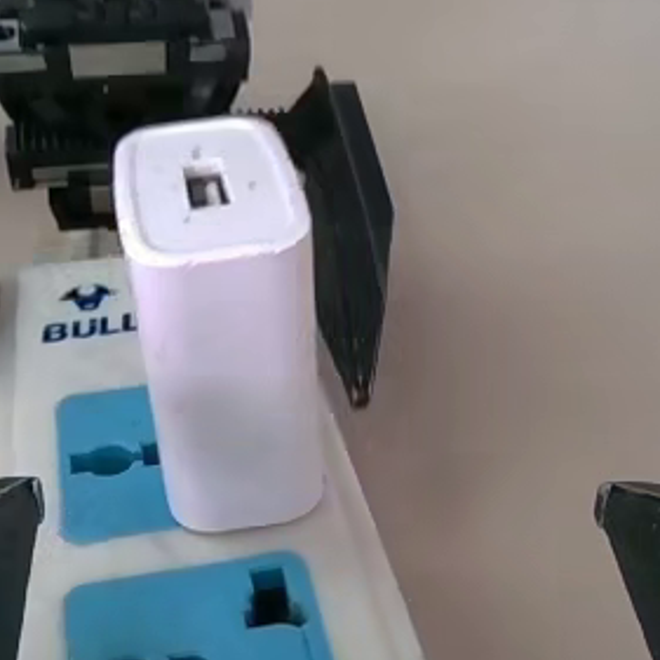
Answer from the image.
<question>The white charger width? Answer in cm.</question>
<answer>It's about 2.3cm across.</answer>
<question>Along its longest axis, how long is the white charger? Answer in cm.</question>
<answer>Looks like 6.0cm.</answer>
